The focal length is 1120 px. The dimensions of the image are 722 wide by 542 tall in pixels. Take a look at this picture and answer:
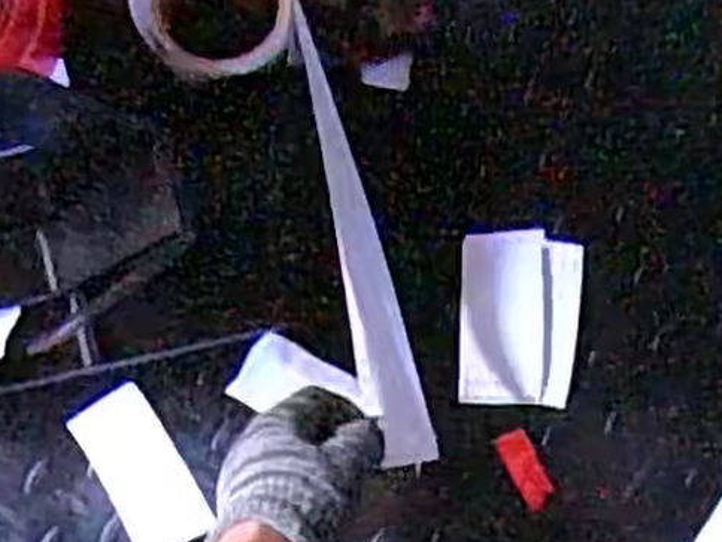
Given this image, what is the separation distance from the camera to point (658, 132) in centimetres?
84.8

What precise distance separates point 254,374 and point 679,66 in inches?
15.51

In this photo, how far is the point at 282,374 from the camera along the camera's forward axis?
70.5 cm

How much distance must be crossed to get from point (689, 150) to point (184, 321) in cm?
41.7

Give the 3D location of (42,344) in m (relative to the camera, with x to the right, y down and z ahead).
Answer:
(-0.205, 0.047, 0.716)

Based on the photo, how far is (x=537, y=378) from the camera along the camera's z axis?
2.353ft

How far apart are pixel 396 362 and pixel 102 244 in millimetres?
206

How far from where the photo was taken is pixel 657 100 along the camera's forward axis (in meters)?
0.839

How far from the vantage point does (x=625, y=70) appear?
0.832 m

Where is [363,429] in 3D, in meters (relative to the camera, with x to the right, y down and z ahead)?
(0.001, 0.086, 0.605)

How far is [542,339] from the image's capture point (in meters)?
0.722

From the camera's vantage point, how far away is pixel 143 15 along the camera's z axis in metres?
0.695

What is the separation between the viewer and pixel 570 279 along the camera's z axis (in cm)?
73.0

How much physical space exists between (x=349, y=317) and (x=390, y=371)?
0.042 meters

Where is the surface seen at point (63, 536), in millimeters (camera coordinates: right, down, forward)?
(-192, 171, 717)

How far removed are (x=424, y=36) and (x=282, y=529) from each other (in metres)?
0.370

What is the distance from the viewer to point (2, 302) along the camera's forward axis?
28.34 inches
